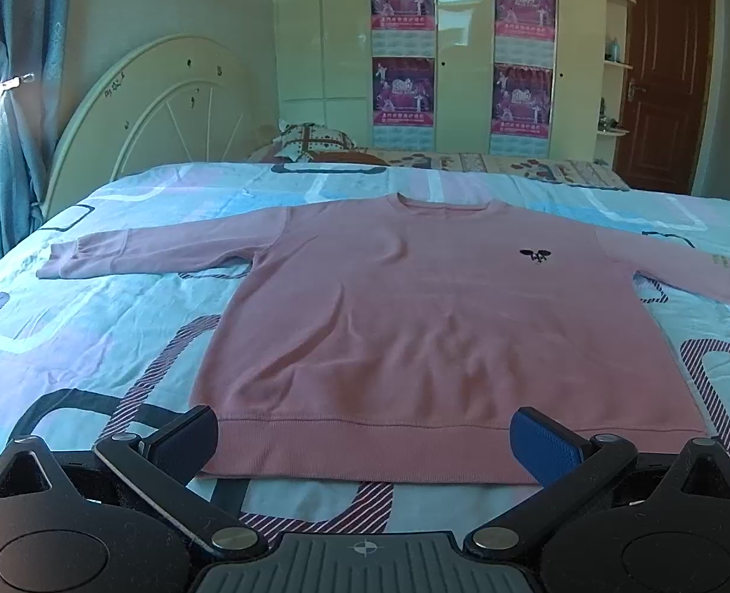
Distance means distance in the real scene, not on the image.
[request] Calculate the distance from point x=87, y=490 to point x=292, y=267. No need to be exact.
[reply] 50 centimetres
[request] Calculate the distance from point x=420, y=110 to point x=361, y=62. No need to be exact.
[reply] 49 centimetres
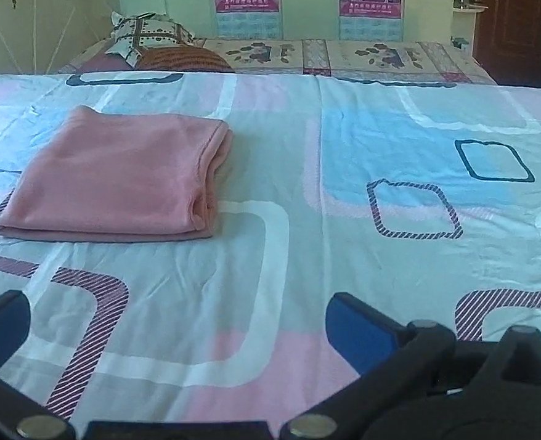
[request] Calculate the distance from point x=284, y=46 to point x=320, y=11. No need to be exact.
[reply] 70 centimetres
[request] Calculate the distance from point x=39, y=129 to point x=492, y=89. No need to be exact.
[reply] 87 centimetres
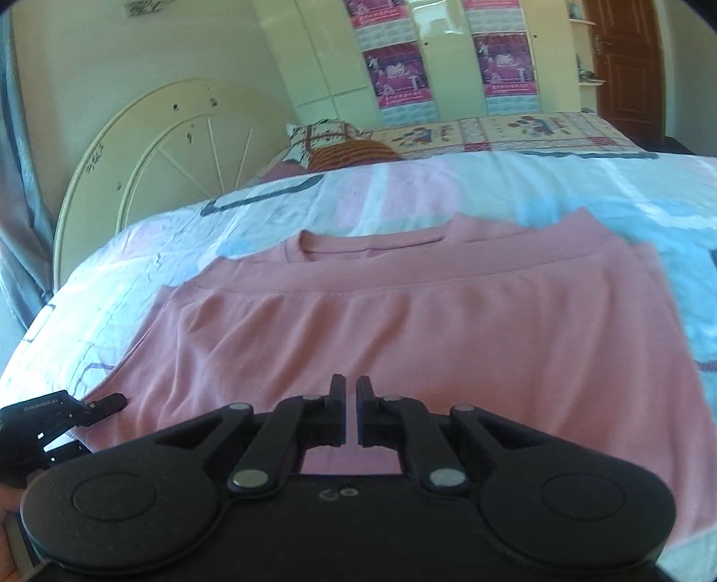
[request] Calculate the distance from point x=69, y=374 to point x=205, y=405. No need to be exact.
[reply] 31 centimetres
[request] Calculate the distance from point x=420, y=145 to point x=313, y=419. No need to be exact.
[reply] 153 centimetres
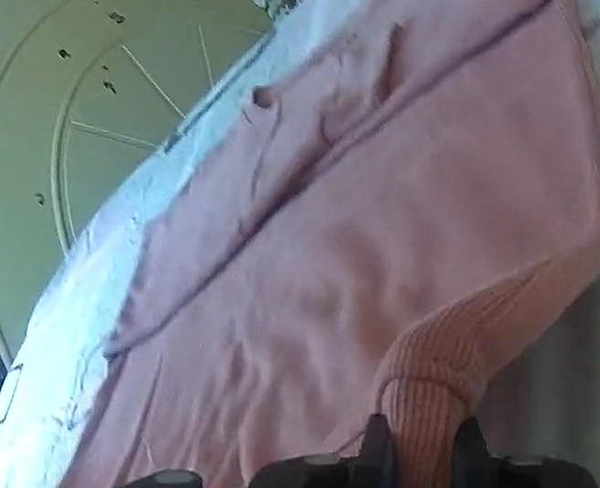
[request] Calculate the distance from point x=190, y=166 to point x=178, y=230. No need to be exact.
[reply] 16 centimetres
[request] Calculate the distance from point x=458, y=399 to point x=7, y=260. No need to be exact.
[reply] 141 centimetres
